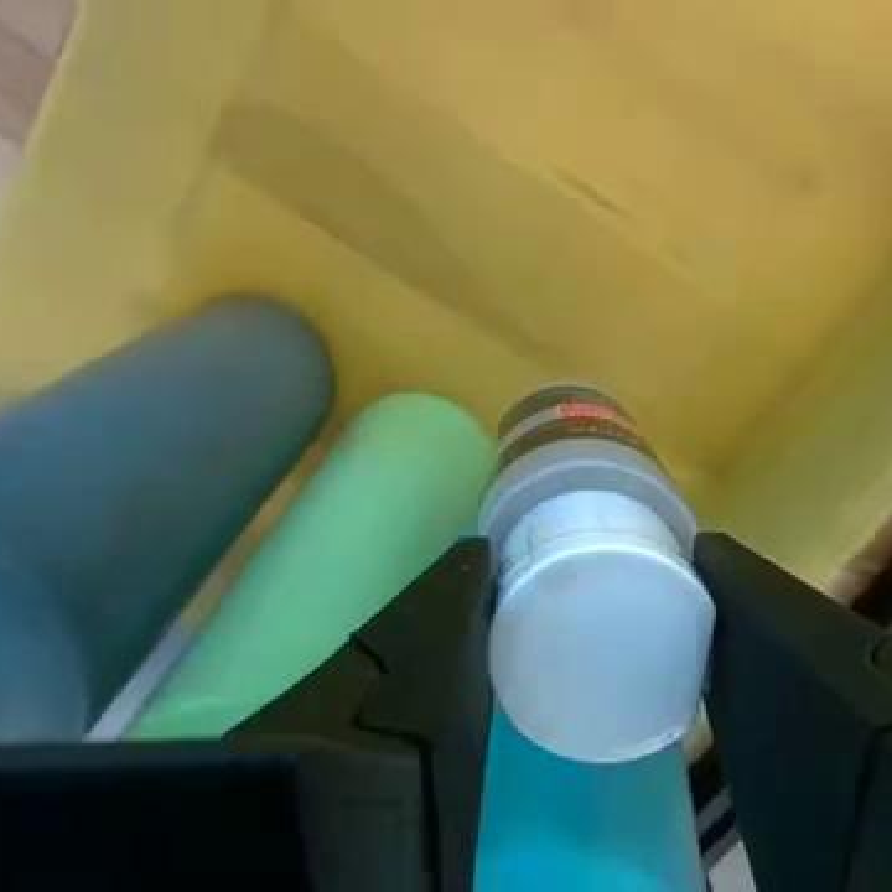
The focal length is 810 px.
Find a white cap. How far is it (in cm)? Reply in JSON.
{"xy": [600, 630], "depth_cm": 9.1}
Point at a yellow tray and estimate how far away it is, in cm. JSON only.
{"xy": [771, 211], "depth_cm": 21.2}
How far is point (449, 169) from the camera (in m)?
0.21
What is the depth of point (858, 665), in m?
0.07
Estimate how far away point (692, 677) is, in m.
0.09
